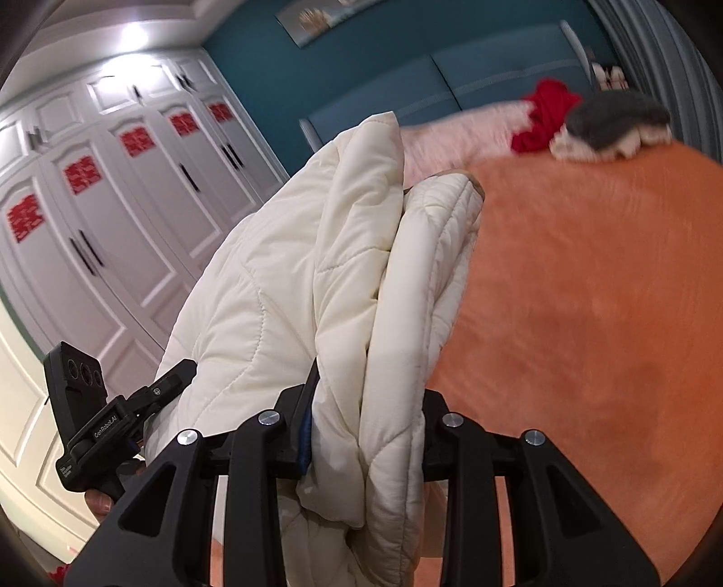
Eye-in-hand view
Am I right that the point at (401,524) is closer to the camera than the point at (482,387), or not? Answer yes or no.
Yes
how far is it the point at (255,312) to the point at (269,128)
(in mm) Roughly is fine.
Approximately 2245mm
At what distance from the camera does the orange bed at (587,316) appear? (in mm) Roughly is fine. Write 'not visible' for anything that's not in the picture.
Approximately 302mm
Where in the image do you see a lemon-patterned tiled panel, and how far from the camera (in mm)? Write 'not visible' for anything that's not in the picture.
not visible
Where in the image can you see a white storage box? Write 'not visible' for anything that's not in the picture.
not visible
